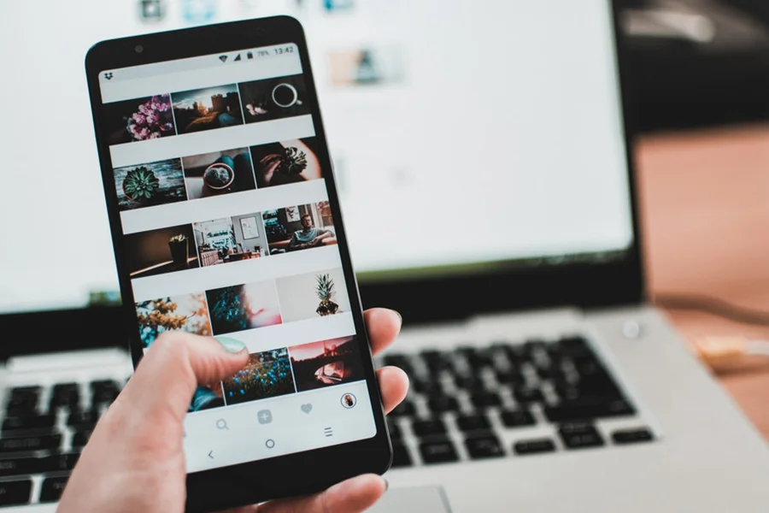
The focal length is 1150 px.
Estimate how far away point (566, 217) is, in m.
0.535
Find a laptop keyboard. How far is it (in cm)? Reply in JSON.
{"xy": [507, 403], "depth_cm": 48.5}
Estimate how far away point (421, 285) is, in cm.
53.7
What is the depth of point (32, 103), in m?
0.503
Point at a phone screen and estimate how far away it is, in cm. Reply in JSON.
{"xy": [239, 245], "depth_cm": 42.8}
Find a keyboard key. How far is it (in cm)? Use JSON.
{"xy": [588, 410], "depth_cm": 47.4}
